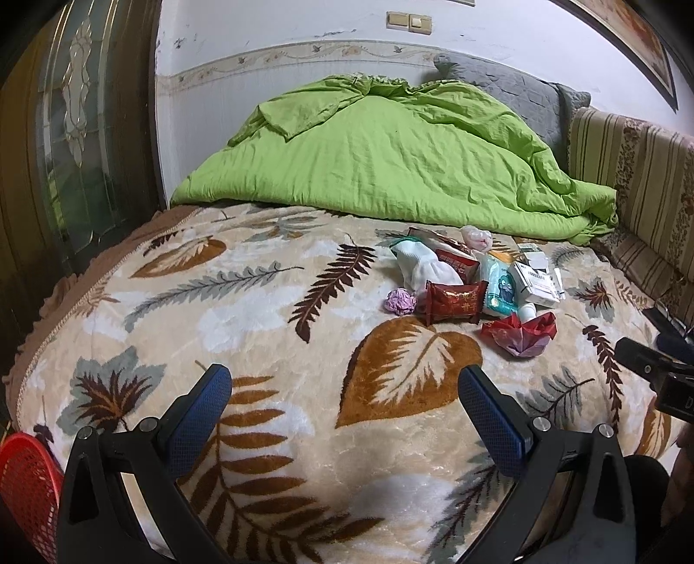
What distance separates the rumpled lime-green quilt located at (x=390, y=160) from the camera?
58.6 cm
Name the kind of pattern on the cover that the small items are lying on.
Leaves
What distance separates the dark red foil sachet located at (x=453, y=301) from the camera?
26.6 cm
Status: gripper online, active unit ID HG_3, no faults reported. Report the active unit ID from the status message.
HG_3
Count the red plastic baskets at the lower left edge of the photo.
There is one red plastic basket.
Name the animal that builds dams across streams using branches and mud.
The beaver builds dams across streams using branches and mud.
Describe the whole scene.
A bed with a leaf-patterned cover has a bright green quilt bunched up at its far end. A small pile of packets, crumpled paper and little boxes sits on the cover, right of the middle. Black gripper jaws with blue pads reach in from the bottom of the view.
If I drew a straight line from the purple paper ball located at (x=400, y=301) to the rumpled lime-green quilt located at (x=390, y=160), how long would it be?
44.2 cm
